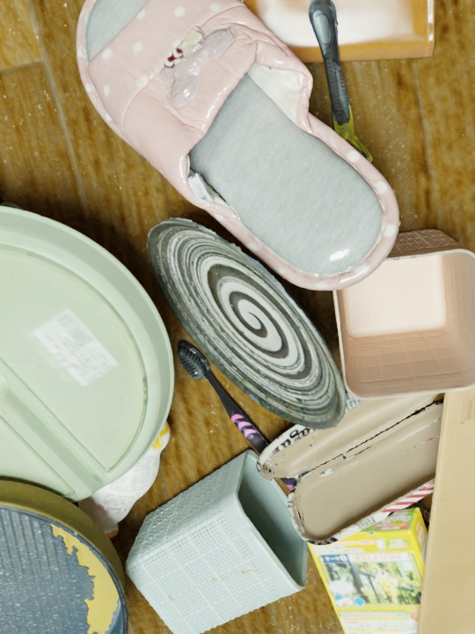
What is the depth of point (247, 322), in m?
0.530
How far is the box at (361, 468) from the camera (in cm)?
59.1
